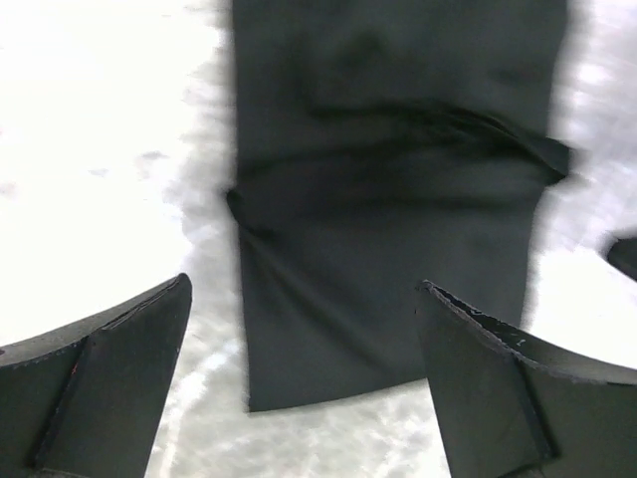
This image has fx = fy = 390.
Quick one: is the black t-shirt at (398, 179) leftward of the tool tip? No.
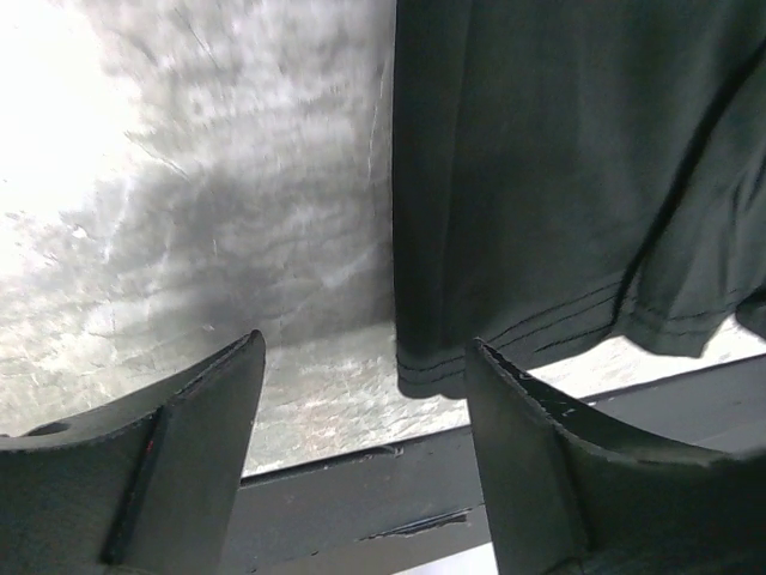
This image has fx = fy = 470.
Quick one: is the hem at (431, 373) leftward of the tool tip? No.
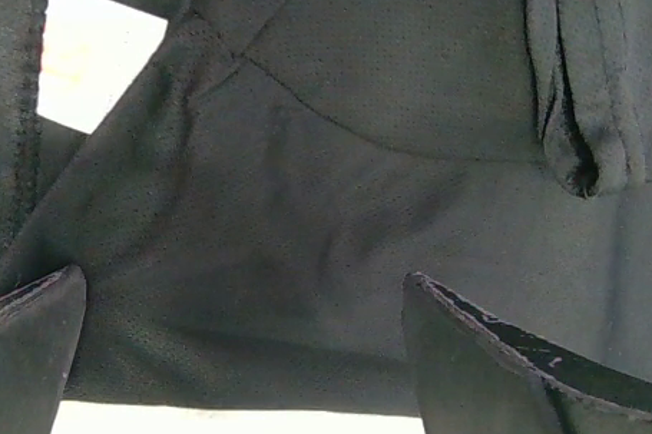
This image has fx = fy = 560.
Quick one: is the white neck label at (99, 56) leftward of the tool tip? Yes.
